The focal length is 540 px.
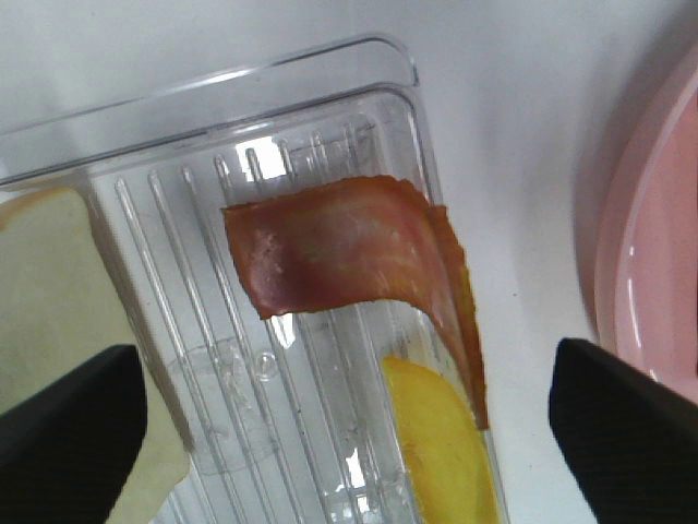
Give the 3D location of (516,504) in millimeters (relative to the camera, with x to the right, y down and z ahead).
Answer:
(67, 106, 216)

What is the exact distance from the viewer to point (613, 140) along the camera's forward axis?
18.2 cm

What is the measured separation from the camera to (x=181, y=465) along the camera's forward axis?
0.19 meters

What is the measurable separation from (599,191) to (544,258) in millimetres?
29

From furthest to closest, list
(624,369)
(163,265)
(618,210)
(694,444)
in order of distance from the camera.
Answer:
1. (163,265)
2. (618,210)
3. (624,369)
4. (694,444)

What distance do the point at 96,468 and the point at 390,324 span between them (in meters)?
0.11

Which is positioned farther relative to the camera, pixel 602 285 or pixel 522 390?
pixel 522 390

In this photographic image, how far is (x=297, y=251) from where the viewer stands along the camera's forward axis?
174 mm

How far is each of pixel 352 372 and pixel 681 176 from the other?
130 mm

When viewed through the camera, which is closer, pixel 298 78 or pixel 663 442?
pixel 663 442

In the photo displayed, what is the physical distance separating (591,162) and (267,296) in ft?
0.39

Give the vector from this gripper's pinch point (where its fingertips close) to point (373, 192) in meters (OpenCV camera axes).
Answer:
(0.008, -0.046, 0.046)

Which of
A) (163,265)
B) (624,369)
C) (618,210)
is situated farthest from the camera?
(163,265)

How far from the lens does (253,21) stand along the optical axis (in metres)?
0.17

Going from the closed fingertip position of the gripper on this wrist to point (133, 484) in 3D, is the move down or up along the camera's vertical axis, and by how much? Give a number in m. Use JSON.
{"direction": "down", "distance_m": 0.041}

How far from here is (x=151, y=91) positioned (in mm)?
170

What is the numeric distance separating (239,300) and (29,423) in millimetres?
106

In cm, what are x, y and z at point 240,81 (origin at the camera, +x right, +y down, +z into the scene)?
(-3.4, -4.9, 17.1)

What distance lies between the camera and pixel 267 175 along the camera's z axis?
178mm

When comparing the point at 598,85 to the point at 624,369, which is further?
the point at 598,85

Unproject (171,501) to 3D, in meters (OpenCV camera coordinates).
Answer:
(-0.067, 0.100, 0.207)

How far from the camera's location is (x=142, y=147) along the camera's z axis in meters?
0.17

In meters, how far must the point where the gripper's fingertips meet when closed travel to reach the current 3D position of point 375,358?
0.08

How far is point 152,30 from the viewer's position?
0.546ft

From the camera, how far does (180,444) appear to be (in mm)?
192

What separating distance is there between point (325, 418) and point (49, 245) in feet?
0.37

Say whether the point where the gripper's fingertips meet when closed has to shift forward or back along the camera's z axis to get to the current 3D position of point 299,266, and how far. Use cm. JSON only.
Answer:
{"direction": "forward", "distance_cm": 5.4}
